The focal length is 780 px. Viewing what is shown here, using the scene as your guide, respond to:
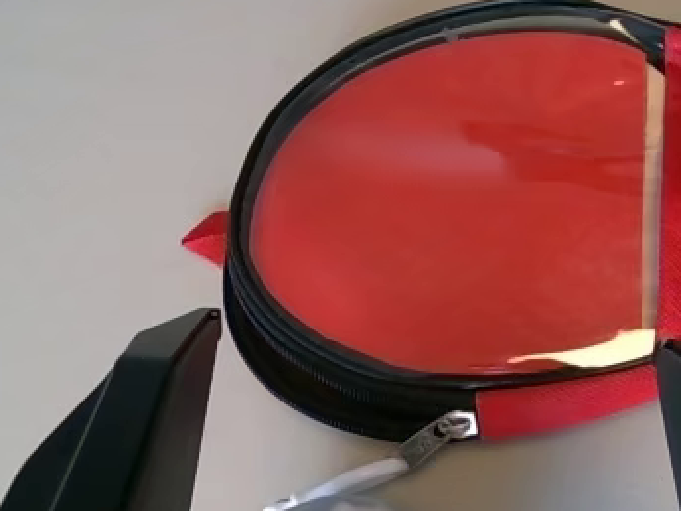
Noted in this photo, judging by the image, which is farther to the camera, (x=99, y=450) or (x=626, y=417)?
(x=626, y=417)

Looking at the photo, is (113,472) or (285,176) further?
(285,176)

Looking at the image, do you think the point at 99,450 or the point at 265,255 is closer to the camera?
the point at 99,450

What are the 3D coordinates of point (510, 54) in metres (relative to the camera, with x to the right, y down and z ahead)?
(0.062, -0.072, 0.285)

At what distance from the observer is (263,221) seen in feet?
0.91

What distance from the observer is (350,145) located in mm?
286

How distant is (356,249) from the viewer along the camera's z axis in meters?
0.27

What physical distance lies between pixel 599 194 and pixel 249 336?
12.6 centimetres

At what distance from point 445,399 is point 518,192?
7.8 centimetres

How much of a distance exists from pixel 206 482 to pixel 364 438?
0.190 ft

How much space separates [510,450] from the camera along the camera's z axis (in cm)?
24.2

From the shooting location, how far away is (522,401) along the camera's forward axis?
0.752 feet

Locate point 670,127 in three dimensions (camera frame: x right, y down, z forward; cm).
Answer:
(10.9, -4.2, 25.7)

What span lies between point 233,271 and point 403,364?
0.219 feet

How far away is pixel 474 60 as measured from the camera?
28.8cm

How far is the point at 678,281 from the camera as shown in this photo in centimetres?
23.2

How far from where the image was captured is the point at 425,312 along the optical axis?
25.5 centimetres

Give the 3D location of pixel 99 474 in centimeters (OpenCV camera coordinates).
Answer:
(-2.6, 2.4, 8.4)

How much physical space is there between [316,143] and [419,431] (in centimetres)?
11.1

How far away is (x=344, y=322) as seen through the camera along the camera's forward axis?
25.7 cm

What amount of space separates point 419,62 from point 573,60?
0.181 feet
